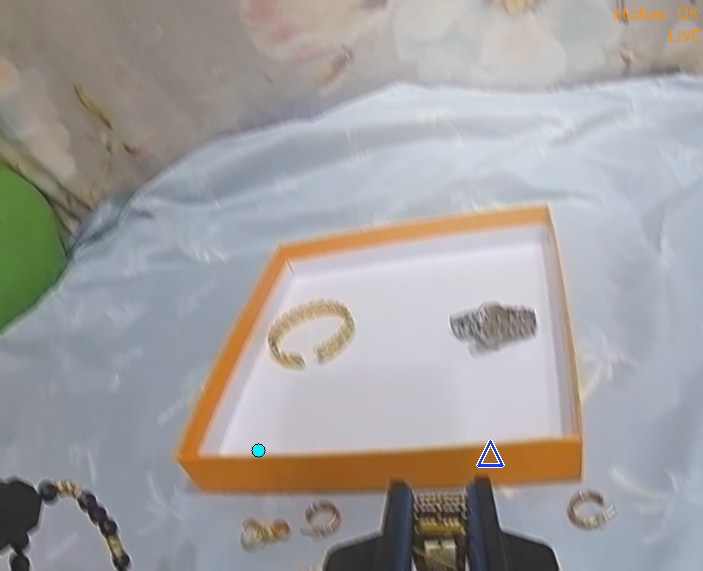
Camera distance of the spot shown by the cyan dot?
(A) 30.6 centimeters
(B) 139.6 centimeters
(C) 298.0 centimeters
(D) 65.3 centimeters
A

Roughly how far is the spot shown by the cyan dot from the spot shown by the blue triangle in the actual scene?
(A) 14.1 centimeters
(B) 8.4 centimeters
A

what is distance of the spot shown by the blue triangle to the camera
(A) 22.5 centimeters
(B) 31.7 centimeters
A

